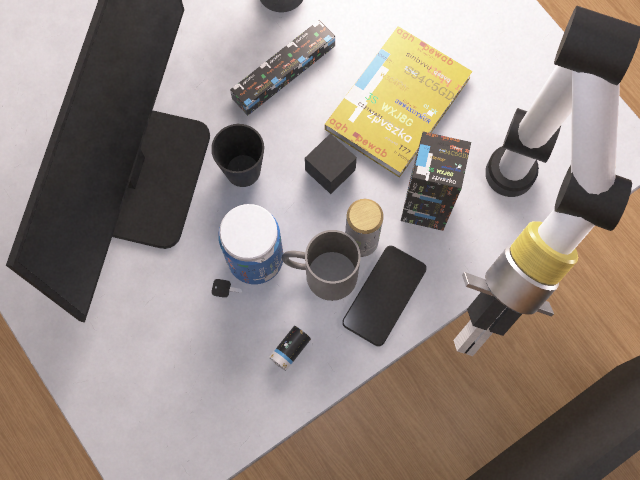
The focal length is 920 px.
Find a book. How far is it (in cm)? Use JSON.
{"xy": [398, 100], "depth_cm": 148.2}
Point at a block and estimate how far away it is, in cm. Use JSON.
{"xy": [330, 163], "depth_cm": 141.6}
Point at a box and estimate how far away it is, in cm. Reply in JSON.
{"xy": [283, 67], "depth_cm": 148.4}
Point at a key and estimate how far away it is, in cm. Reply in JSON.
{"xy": [223, 288], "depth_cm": 141.7}
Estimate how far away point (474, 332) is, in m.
1.130
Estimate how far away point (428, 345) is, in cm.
228.0
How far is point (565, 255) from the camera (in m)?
1.045
